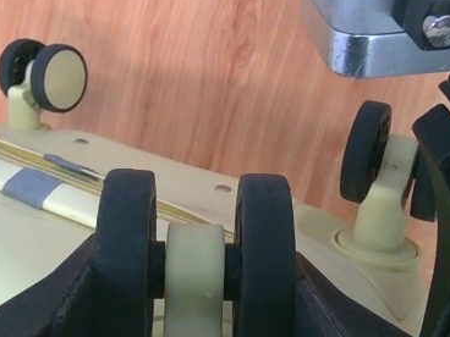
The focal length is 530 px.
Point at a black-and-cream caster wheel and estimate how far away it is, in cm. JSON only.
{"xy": [125, 228], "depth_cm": 11.7}
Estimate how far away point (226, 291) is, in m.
0.124
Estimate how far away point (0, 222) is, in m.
0.253
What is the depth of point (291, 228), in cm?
11.9
